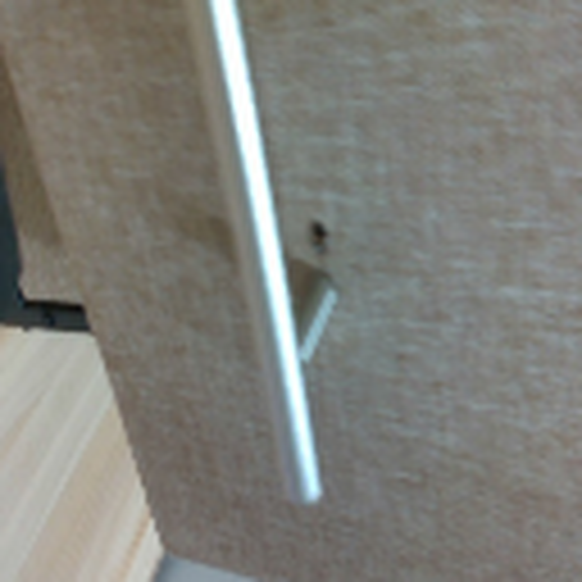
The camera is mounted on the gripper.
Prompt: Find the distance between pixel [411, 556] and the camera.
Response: Around 214 millimeters.

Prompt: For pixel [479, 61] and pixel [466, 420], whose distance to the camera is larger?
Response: Pixel [466, 420].

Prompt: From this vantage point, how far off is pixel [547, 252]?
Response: Around 147 millimeters.

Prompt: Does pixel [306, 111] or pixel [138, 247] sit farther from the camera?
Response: Pixel [138, 247].

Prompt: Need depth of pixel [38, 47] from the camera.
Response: Around 174 millimeters.

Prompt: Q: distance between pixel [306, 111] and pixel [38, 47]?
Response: Around 86 millimeters.

